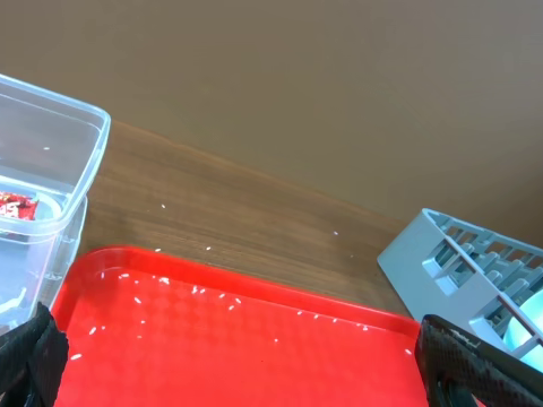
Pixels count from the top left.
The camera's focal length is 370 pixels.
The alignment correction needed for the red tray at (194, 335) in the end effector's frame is 0.04 meters left and 0.15 meters down.
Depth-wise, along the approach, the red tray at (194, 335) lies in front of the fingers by 0.15 meters.
